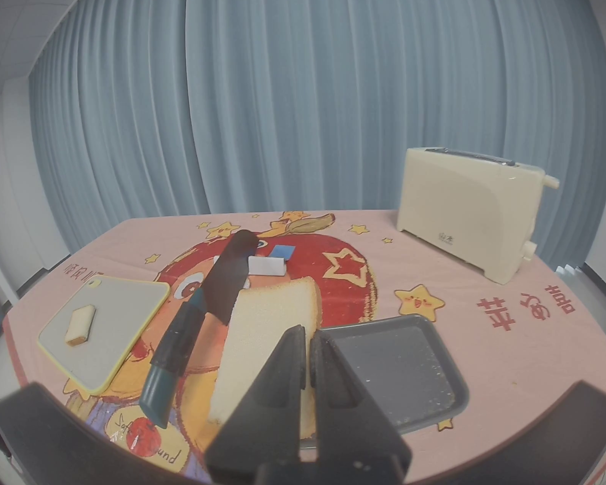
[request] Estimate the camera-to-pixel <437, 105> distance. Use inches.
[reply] about 27.1 inches
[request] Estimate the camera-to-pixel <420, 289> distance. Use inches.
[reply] about 9.2 inches
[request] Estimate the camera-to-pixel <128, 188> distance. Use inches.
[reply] about 44.6 inches
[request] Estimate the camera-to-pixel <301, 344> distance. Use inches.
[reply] about 3.1 inches
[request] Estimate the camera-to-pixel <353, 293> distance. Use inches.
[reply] about 9.7 inches
